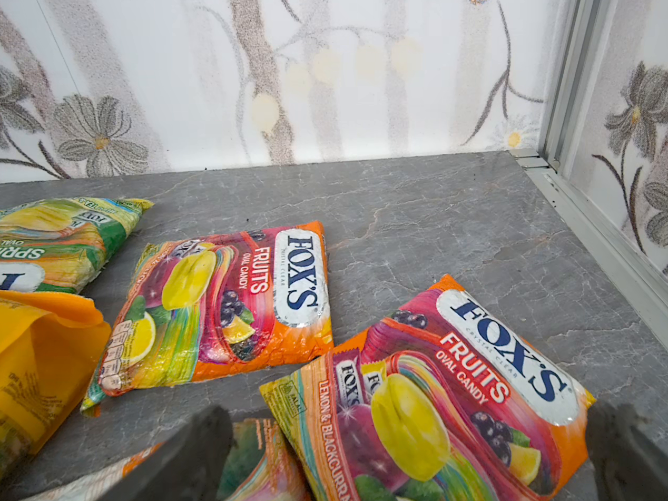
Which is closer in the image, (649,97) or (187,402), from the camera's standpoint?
(187,402)

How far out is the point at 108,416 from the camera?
246 millimetres

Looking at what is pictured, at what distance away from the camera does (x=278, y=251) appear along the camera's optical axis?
0.283 metres

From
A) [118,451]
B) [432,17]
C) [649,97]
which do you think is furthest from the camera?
[432,17]

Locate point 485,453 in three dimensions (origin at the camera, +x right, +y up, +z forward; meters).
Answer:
(0.071, -0.088, 0.162)

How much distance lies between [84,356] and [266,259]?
0.372ft

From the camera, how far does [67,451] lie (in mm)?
234

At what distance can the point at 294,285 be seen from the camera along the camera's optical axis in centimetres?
25.8

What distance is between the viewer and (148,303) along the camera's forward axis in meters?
0.261

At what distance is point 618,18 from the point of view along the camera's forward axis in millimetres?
320

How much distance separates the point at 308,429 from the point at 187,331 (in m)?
0.097

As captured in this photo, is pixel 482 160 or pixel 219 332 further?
pixel 482 160

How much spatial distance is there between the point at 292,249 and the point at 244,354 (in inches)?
3.16

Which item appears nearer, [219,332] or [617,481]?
[617,481]

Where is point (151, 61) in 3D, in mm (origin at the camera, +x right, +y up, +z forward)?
(-205, 207, 449)

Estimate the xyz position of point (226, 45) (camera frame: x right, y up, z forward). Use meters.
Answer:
(-0.122, 0.225, 0.433)

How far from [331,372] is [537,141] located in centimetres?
44.4

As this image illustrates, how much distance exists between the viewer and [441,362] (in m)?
0.196

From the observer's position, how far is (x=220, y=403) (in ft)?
0.786

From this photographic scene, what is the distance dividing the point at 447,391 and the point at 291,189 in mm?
290

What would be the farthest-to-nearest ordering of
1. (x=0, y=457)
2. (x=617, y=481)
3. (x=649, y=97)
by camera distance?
(x=649, y=97)
(x=0, y=457)
(x=617, y=481)

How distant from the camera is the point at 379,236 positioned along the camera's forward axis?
0.337 m

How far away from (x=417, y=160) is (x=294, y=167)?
6.08 inches
